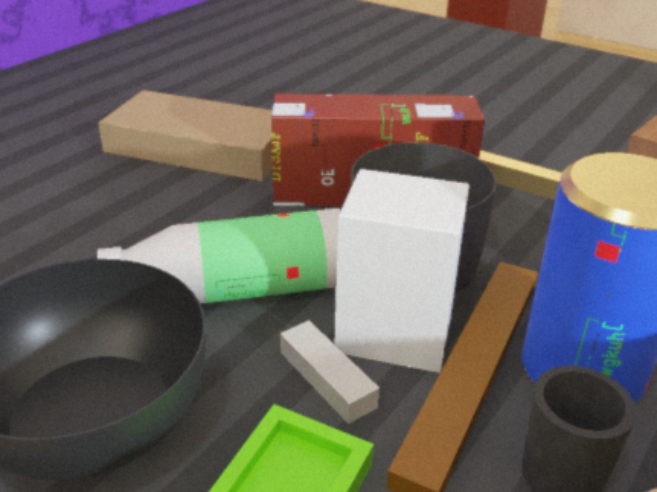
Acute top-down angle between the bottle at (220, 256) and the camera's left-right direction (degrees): 12°
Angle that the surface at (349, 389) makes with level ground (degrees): 1°
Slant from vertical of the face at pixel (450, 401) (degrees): 90°
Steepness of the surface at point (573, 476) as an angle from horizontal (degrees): 86°
